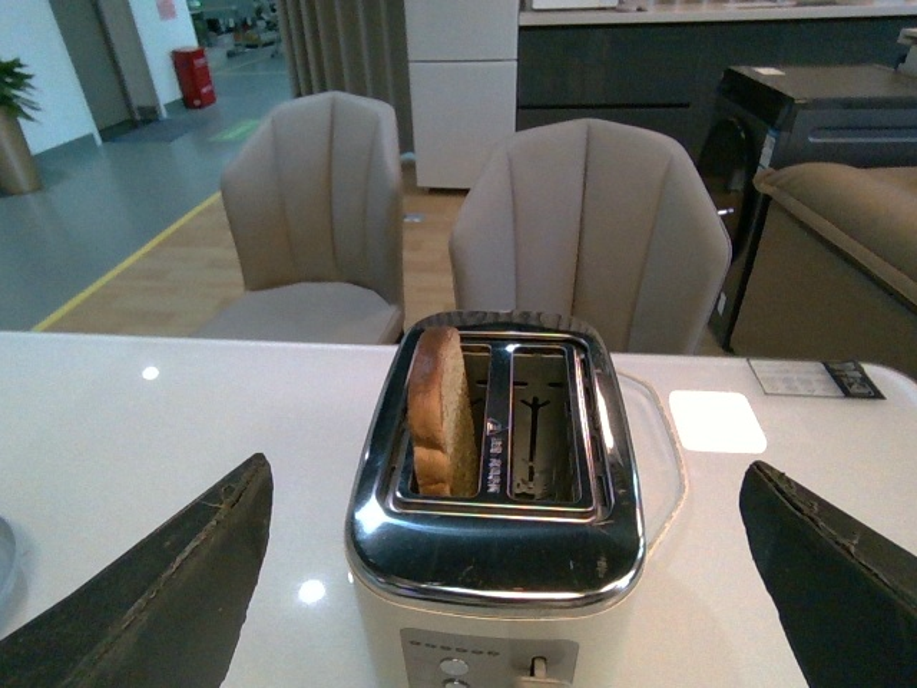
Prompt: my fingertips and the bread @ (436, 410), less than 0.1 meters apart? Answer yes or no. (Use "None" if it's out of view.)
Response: no

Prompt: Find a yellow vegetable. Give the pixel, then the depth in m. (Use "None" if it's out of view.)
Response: None

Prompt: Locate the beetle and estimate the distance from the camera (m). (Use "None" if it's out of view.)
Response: None

